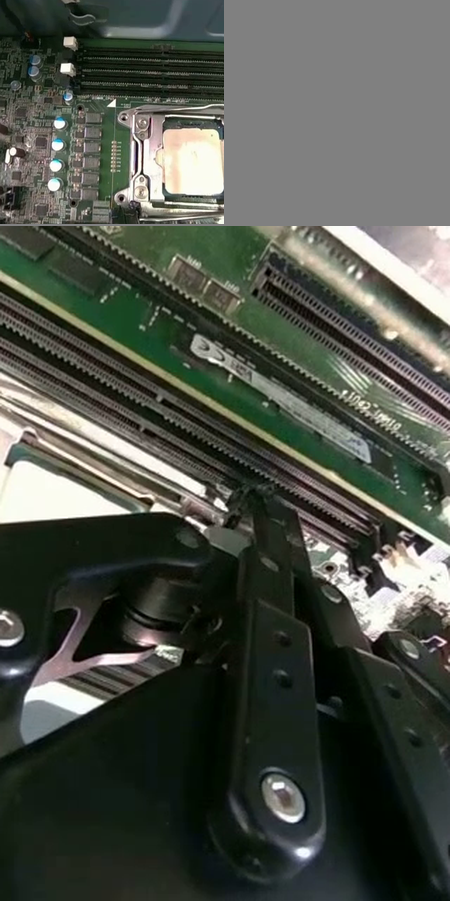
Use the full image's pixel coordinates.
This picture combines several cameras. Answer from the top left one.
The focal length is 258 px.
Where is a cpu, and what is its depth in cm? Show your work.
Position in the image: (193, 161)
Endpoints: (192, 195), (194, 128)
Apparent size = √((194 - 192)² + (195 - 128)²) = 67 px
Physical size ≈ 4.4 cm
Depth = focal length × physical size / apparent size = 258 × 4.4 / 67 = 16.9 cm
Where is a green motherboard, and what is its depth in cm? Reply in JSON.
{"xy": [32, 154], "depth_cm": 18.2}
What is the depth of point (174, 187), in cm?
16.7
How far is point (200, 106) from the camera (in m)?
0.186
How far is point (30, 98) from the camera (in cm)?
19.2
